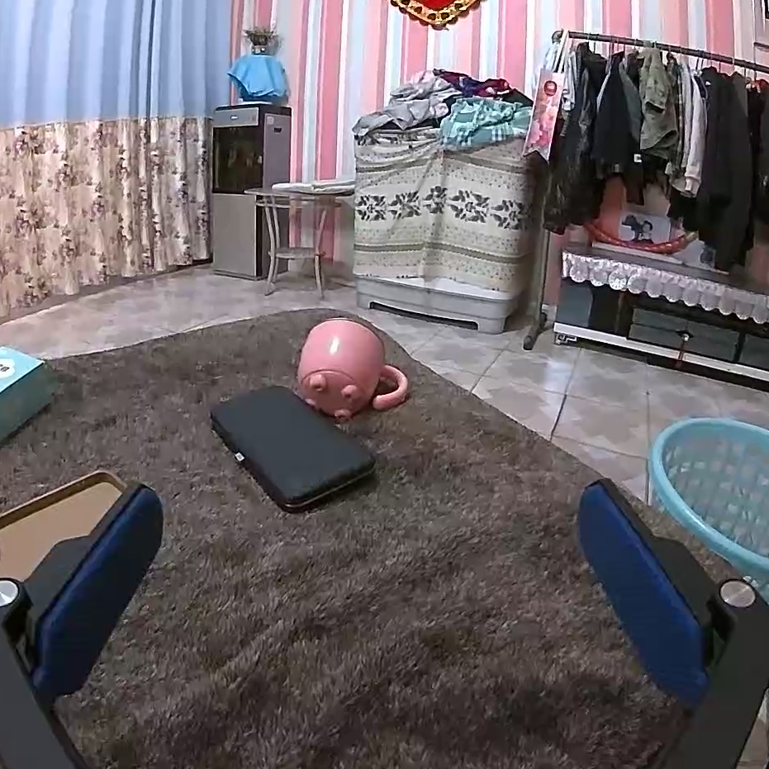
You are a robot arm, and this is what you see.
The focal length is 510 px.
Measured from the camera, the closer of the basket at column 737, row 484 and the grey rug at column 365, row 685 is the grey rug.
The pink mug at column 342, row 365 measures 9 cm across.
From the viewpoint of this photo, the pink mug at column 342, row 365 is 44 cm away.
